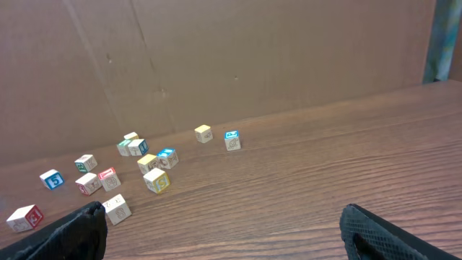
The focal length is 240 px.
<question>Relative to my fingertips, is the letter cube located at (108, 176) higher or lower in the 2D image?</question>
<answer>In the 2D image, the letter cube located at (108, 176) appears higher than the fingertips.</answer>
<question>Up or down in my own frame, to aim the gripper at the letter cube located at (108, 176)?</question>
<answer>Shift down.</answer>
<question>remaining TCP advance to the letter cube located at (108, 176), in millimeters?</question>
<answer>Roughly 299 millimeters.</answer>
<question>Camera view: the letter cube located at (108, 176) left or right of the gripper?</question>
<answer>My answer: left.</answer>
